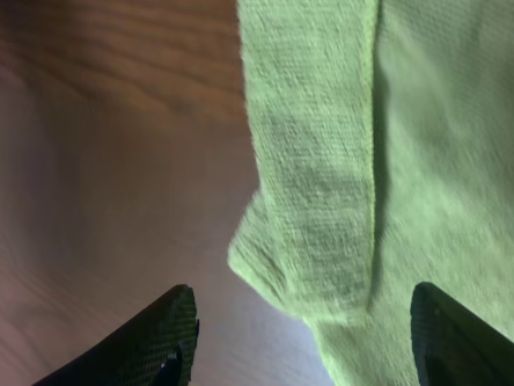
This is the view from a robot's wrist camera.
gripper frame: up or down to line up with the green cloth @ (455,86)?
Up
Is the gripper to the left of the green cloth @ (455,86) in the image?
Yes
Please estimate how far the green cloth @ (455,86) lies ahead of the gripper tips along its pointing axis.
0.083 m
